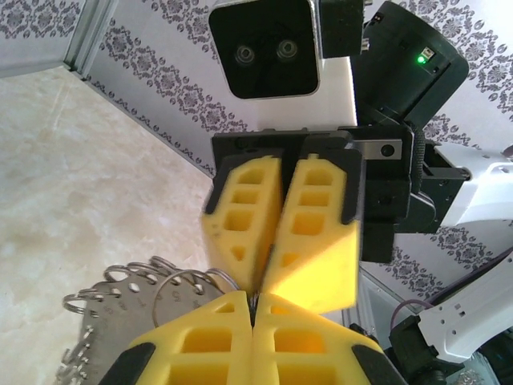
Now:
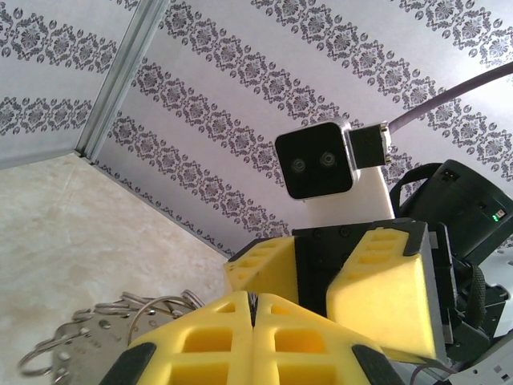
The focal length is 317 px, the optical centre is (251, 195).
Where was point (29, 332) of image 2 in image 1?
[33, 258]
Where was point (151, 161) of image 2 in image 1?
[148, 81]
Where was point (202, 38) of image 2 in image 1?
out of view
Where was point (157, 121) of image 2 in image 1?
[156, 35]
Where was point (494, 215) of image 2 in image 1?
moved
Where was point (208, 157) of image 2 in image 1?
[211, 81]
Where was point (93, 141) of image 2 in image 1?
[83, 53]
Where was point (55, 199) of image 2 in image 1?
[47, 119]
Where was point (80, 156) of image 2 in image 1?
[70, 69]
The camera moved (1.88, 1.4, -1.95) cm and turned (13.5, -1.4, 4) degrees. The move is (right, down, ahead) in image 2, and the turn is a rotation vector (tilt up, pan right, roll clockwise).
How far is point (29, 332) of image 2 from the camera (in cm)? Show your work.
Same point in image 1: (33, 258)
Lens distortion: small
Without the rotation = (33, 258) rotated by (-13.5, 1.4, -4) degrees = (34, 356)
Disparity in y = 356 - 332 = 24 px
Pixels from centre = 356 - 195 = 161 px
Depth = (focal length × move down - pixels from centre × move ahead) / disparity = (317 × 1.4 - 161 × (-1.95)) / 24 = (443.8 - (-313.95)) / 24 = 757.75 / 24 = 31.6 cm
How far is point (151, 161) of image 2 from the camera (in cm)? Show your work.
Same point in image 1: (148, 81)
Lens distortion: small
Without the rotation = (148, 81) rotated by (-13.5, 1.4, -4) degrees = (157, 167)
Disparity in x = 157 - 151 = 6 px, too small to triangulate
Estimated depth ≈ 73.3 cm
